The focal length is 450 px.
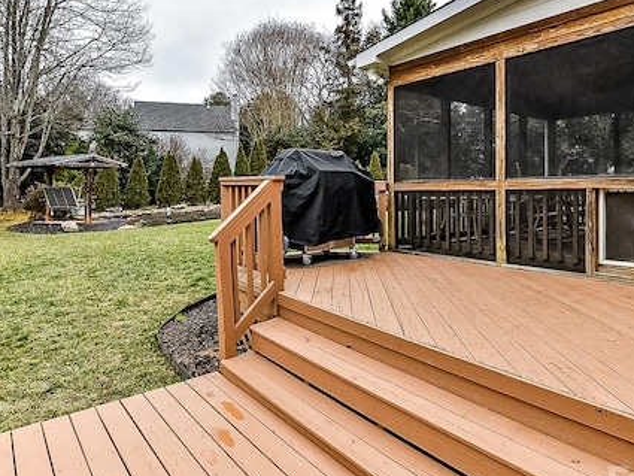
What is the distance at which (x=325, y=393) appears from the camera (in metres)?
2.62

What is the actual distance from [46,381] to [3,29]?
53.0 feet

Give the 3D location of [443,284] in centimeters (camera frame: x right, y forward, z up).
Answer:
(106, 393, -37)

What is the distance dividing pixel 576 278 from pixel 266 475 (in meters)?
3.43

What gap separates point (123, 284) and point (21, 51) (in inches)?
530

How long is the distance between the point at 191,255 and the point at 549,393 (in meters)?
6.59

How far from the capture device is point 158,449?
2281 millimetres

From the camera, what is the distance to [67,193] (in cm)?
1259

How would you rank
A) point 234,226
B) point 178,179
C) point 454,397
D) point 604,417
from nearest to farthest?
point 604,417
point 454,397
point 234,226
point 178,179

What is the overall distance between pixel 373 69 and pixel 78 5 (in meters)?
14.8

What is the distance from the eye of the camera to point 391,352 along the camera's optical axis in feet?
8.51

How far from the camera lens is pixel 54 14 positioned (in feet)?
49.0

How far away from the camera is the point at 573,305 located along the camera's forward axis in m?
3.29

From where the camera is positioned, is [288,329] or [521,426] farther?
[288,329]

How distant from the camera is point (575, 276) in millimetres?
4302

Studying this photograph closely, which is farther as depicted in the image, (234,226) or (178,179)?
(178,179)

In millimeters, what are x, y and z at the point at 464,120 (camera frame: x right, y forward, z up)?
(1670, 5116, 1364)

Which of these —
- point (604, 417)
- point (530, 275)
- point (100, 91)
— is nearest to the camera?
point (604, 417)

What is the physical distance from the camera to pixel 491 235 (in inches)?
196

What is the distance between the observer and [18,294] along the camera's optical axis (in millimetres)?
5507

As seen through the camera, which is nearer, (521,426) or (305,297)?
(521,426)

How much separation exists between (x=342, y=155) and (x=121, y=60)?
14.3m

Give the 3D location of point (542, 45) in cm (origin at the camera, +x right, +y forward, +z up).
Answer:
(215, 430, 187)
